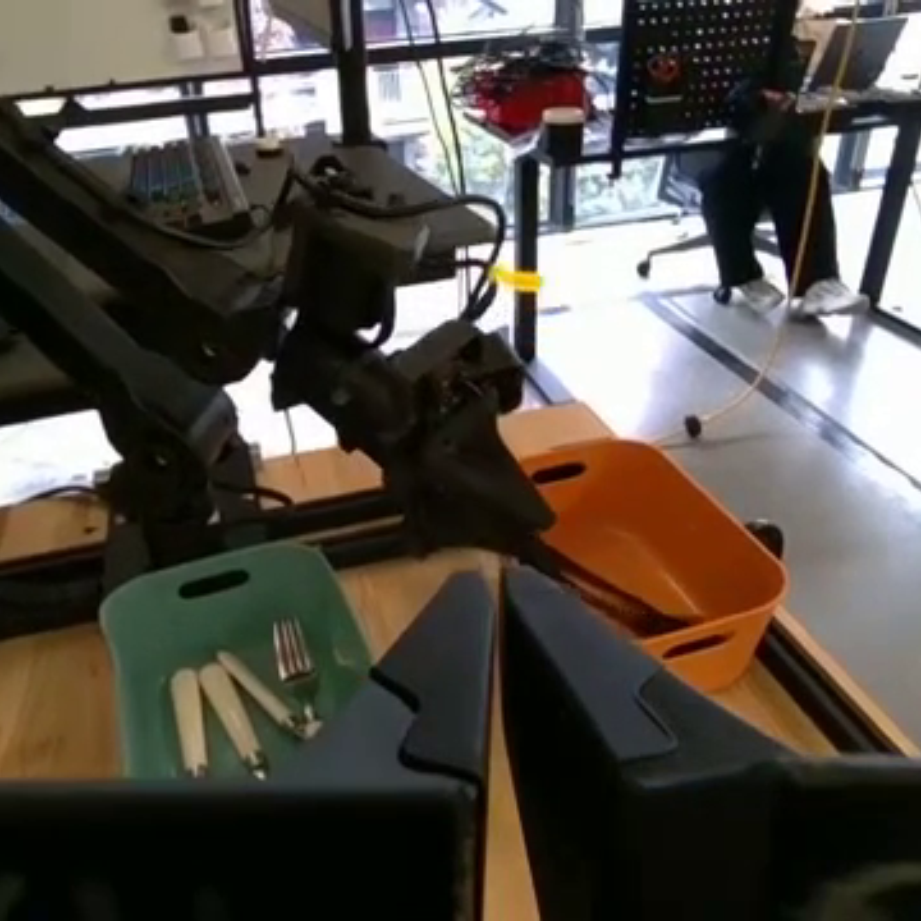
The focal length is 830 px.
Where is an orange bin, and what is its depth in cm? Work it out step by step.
Position in the image: (643, 528)
Edges: (613, 586), (705, 494)
Apparent size = √((705 − 613)² + (586 − 494)²) = 130 px
Actual size ≈ 9.9 cm
Distance = focal length × actual size / apparent size = 830 × 9.9 / 130 = 63.2 cm
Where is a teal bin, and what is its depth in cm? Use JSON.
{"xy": [195, 610], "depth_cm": 55.6}
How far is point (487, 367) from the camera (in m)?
0.46
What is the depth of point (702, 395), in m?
2.60
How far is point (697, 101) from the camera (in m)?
2.08
